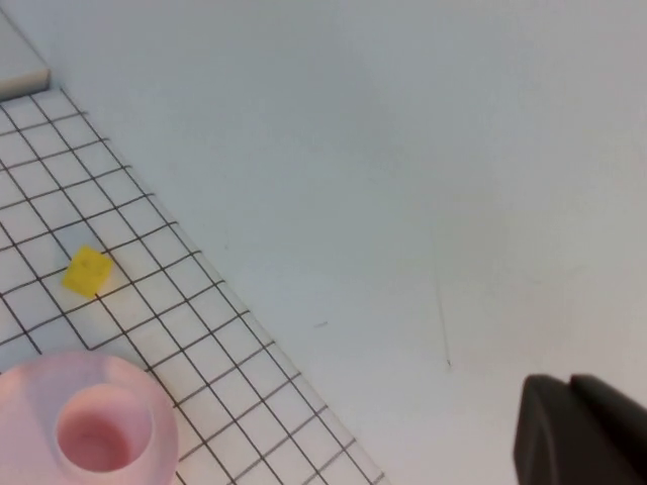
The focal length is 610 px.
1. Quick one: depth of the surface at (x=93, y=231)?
About 66 cm.
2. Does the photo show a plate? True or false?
True.
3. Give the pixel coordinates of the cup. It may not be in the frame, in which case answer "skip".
(x=102, y=438)
